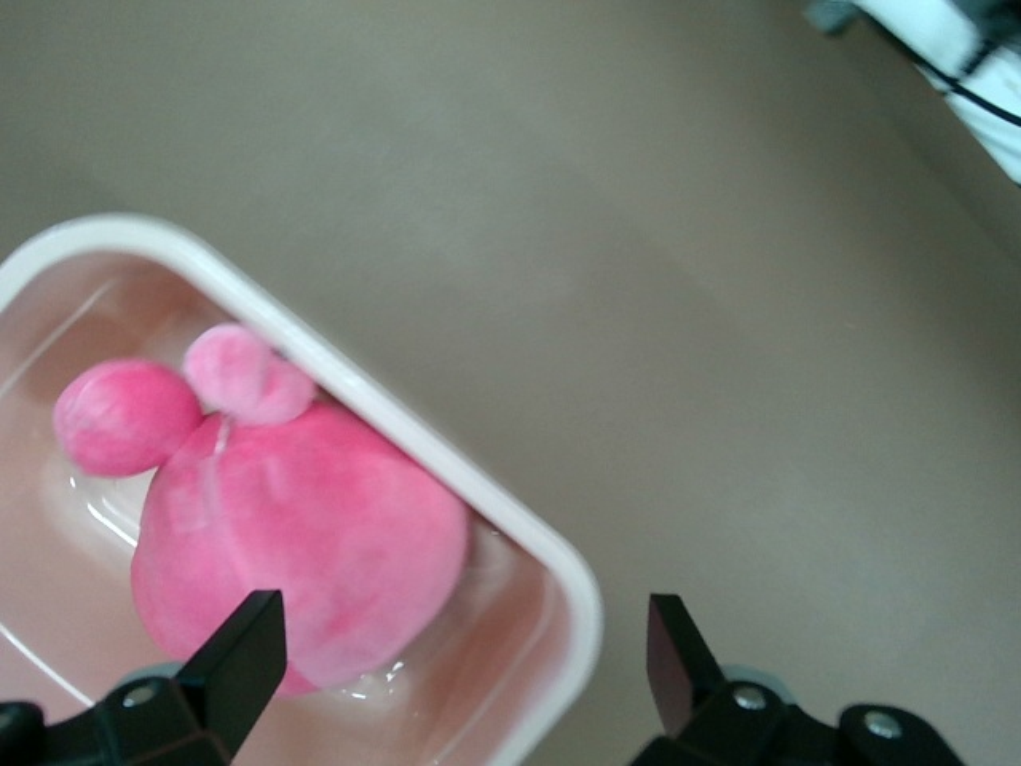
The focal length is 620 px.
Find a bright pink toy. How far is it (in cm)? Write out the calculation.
Location: (278, 493)
Opposite edges: (74, 382), (402, 646)
Size in the image = sqrt((402 - 74)**2 + (646 - 382)**2) = 421 px
Real size ~ 20.3 cm
Depth = focal length * real size / size in the image = 620 * 20.3 / 421 = 29.9 cm
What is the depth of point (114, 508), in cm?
40.7
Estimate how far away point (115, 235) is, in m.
0.278
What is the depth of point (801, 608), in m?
0.479
